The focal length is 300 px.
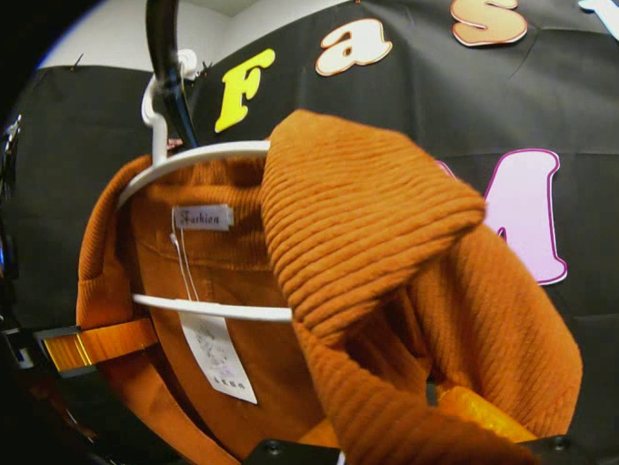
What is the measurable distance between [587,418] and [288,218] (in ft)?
2.62

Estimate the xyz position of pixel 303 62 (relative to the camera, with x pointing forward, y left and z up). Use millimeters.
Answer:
(758, 71, 576)

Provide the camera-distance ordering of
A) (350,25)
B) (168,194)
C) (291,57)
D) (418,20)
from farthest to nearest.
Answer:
(291,57)
(350,25)
(418,20)
(168,194)

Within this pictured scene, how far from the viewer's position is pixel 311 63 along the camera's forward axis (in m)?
0.74

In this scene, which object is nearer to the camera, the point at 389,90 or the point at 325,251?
the point at 325,251

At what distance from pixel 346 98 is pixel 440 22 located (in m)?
0.35

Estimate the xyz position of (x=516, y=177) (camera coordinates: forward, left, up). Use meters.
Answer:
(0.414, -0.358, 0.118)

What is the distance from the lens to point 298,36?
0.79 m

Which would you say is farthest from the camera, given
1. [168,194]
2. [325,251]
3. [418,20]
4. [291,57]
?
[291,57]

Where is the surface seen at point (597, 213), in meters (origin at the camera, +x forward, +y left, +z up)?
(0.325, -0.494, 0.047)

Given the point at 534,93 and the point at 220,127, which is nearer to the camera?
the point at 534,93

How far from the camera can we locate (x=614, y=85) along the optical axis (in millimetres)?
277

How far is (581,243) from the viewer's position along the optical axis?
1.135ft

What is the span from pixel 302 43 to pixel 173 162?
902 mm

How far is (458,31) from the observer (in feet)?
1.61

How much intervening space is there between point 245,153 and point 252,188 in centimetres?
2.9

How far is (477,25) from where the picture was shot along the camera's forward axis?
46.0 centimetres

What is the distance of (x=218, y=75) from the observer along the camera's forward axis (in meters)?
1.03

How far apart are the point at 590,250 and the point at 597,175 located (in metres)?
0.17

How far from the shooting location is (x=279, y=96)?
79.6 centimetres

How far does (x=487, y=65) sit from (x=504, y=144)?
0.23 metres

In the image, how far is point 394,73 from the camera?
585mm

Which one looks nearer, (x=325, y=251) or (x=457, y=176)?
(x=325, y=251)
